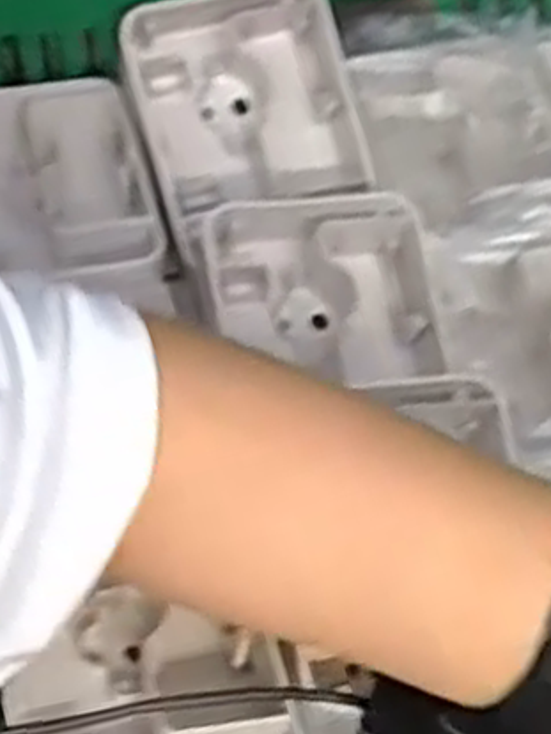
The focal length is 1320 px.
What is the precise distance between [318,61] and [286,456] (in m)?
0.376

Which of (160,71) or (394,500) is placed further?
(160,71)

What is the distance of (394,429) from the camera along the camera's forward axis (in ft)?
1.072

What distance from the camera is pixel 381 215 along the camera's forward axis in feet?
1.938

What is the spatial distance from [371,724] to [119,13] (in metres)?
0.395

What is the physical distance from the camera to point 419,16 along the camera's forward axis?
26.88 inches

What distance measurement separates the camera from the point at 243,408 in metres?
0.322

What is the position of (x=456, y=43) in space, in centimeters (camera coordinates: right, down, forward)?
(9.2, -16.3, 69.3)

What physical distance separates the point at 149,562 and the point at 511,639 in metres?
0.092

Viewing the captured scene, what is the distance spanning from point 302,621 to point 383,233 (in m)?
0.299

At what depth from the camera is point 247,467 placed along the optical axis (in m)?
0.317

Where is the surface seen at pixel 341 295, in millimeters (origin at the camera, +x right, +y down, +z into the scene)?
(29, -31, 579)

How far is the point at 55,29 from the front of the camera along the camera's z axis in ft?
2.095

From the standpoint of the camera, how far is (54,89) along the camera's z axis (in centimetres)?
64.4

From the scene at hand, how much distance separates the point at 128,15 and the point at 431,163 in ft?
0.564

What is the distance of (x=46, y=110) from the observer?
649mm

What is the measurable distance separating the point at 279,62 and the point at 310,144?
41 mm

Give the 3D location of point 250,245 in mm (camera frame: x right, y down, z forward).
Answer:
(-11, -53, 601)

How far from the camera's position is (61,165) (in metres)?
0.641
